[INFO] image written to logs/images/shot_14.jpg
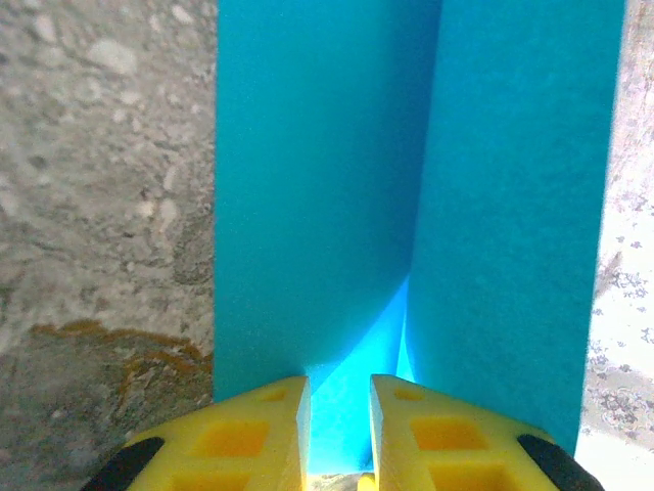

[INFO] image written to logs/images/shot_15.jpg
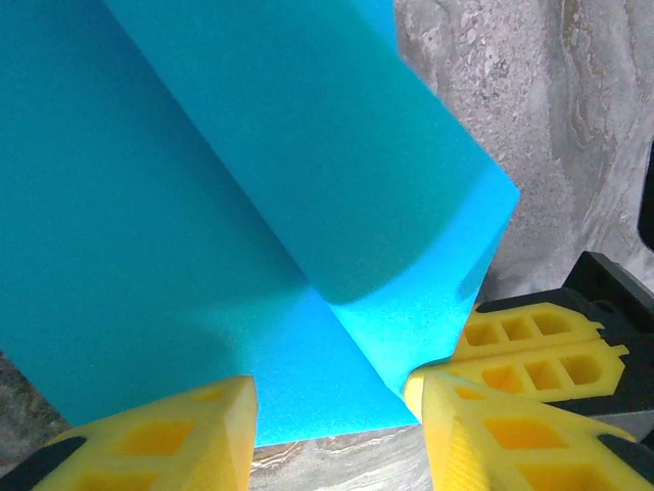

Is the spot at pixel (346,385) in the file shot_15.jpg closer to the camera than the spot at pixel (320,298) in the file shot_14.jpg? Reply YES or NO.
NO
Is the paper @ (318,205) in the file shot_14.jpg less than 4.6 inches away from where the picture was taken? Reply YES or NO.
YES
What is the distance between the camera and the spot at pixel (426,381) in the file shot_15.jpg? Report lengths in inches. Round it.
3 inches
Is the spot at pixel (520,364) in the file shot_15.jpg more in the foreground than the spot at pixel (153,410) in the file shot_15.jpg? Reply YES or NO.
NO
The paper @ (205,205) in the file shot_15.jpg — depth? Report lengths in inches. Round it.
3 inches
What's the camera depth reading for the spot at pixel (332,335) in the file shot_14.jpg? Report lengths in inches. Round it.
3 inches
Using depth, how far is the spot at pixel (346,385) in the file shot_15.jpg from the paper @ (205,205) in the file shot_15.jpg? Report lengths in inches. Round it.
3 inches
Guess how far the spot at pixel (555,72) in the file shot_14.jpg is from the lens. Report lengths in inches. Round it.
2 inches
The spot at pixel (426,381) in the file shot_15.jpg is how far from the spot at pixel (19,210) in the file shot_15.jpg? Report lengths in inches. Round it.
3 inches
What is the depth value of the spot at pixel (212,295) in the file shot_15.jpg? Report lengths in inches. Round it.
3 inches
